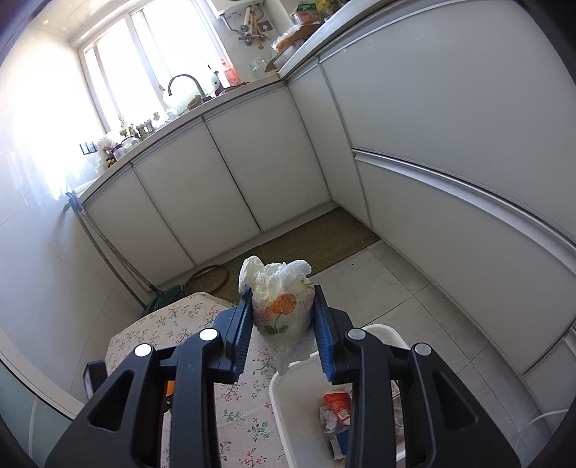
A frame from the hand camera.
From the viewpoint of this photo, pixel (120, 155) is 1025 millimeters away.
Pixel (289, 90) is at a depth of 837 millimeters.
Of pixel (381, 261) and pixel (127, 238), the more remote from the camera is pixel (127, 238).
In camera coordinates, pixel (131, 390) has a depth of 42 millimeters.
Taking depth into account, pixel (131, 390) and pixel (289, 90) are 1066 millimeters apart.
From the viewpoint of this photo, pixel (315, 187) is 1084 millimeters away.
